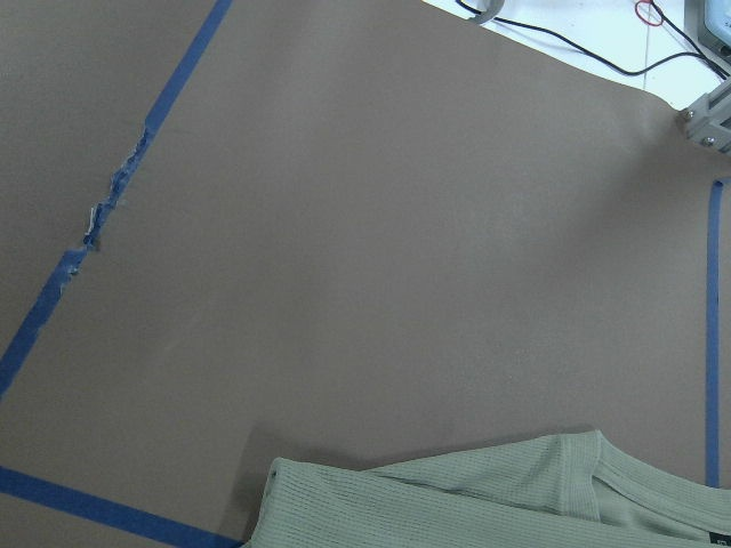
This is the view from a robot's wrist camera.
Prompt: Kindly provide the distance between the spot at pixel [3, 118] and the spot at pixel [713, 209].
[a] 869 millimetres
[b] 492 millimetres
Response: b

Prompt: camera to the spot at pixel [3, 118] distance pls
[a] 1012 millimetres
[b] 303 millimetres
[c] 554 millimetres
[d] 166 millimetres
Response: b

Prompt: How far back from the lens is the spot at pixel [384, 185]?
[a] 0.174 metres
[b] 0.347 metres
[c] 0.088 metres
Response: b

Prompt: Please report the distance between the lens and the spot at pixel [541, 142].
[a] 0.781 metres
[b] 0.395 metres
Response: b

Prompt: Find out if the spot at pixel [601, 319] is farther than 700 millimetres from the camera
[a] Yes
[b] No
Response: b

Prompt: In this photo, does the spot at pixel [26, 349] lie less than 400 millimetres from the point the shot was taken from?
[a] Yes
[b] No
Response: a

